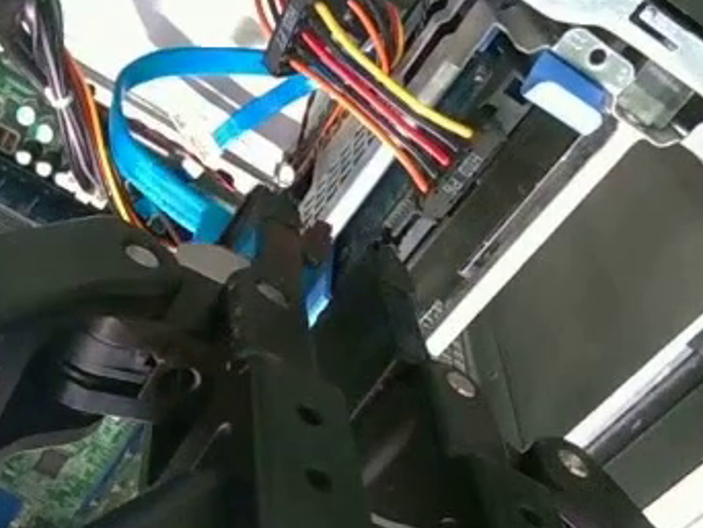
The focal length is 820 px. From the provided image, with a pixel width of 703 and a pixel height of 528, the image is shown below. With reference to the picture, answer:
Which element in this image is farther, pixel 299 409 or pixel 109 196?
pixel 109 196

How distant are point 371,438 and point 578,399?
0.454ft

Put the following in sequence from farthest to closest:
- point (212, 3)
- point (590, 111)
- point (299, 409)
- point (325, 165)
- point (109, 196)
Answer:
point (212, 3) > point (109, 196) > point (325, 165) > point (590, 111) > point (299, 409)

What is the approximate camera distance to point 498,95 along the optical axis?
181mm

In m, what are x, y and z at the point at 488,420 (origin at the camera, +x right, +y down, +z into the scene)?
(0.020, 0.023, 0.124)

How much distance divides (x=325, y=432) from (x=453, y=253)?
0.114 metres

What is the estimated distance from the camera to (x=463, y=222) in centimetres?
19.6

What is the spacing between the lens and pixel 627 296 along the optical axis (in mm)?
254

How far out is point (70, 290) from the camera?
9.7 cm

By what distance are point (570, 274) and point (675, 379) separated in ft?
0.336

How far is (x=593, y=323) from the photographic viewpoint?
0.266m

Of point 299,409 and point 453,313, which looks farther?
point 453,313

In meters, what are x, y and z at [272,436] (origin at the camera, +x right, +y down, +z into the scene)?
(-0.008, 0.018, 0.086)

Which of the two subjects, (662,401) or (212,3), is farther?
(212,3)

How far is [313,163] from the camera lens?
26.7cm

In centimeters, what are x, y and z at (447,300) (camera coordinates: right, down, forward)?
(2.3, 0.9, 20.7)

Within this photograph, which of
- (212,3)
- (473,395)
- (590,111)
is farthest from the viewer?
(212,3)

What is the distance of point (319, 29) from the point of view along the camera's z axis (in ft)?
0.585

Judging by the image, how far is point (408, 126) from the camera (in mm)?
180

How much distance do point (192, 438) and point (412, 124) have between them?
9.8 cm

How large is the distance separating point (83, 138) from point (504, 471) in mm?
212

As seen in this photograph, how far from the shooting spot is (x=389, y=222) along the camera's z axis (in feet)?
0.654

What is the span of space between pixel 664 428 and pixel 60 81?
0.203 metres
